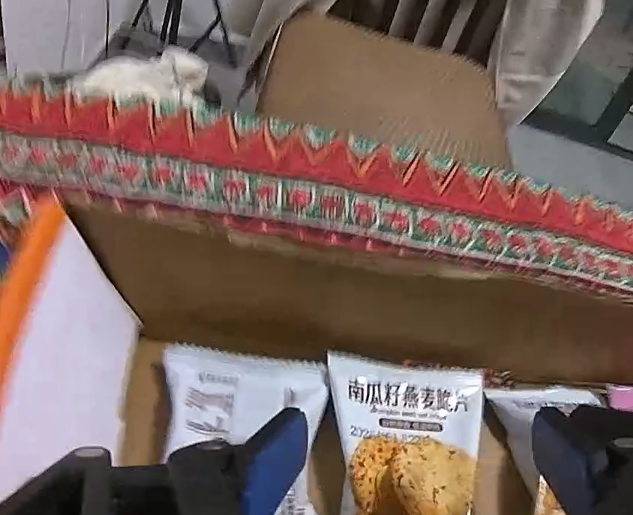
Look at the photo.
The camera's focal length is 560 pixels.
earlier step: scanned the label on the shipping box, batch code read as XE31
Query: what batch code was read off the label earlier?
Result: XE31
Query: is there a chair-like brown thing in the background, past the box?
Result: yes, there is
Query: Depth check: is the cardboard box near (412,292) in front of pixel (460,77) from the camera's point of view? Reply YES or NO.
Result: YES
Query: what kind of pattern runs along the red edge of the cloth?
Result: zigzags
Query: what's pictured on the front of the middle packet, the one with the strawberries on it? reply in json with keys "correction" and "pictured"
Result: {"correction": "the middle packet doesn't show strawberries", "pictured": "round golden-brown crisps or cookies"}
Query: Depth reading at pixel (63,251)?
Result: The camera sees pixel (63,251) at a depth of 6.2 inches.
